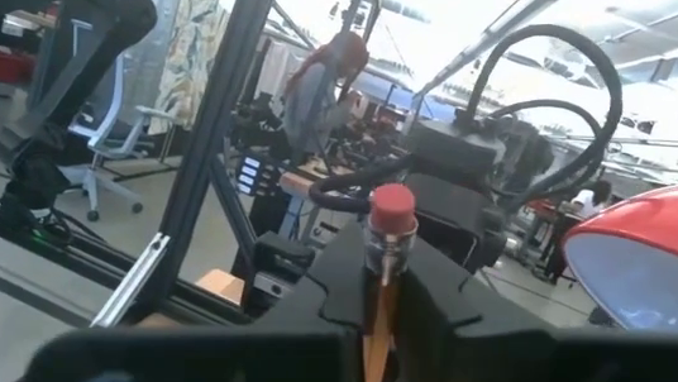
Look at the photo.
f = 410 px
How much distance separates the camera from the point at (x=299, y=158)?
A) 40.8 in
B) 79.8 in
B

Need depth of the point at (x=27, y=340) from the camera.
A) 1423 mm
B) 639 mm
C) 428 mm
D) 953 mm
A

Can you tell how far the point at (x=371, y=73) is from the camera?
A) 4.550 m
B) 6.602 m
A

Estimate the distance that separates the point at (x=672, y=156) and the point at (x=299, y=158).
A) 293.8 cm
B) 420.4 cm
B

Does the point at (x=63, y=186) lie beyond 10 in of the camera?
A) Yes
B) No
A

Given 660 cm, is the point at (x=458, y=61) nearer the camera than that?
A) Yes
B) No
A

